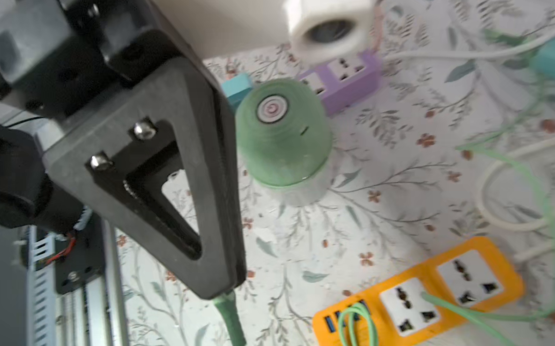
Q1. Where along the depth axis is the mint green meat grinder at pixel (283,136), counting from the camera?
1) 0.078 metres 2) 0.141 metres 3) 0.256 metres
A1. 3)

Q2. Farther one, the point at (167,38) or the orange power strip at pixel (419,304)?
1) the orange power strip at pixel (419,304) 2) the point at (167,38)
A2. 1)

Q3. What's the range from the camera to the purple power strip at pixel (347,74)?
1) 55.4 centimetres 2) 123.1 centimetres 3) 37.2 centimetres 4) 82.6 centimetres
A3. 3)

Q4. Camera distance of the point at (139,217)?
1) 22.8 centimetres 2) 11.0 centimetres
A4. 2)

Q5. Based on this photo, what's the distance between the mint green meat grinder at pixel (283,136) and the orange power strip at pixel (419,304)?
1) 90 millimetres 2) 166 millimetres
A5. 2)

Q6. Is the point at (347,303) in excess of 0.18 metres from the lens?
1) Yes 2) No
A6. 1)

